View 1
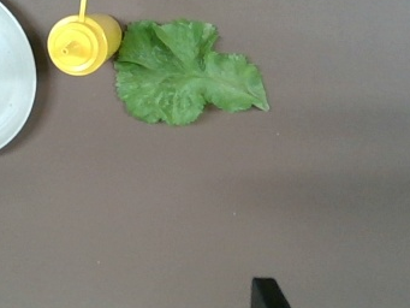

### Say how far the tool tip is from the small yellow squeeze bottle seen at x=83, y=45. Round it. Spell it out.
Twenty-three centimetres

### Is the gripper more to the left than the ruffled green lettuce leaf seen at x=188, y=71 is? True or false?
True

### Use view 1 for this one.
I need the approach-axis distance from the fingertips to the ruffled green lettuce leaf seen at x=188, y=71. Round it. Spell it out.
Thirty-four centimetres

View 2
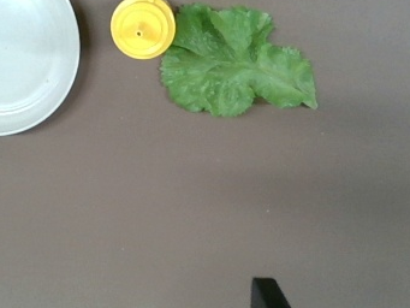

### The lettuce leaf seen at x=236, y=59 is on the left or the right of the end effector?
Right

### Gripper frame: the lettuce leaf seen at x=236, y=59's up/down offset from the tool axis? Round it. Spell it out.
Up by eight centimetres

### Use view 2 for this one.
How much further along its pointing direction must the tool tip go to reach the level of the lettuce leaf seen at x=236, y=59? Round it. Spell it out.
Thirty-two centimetres

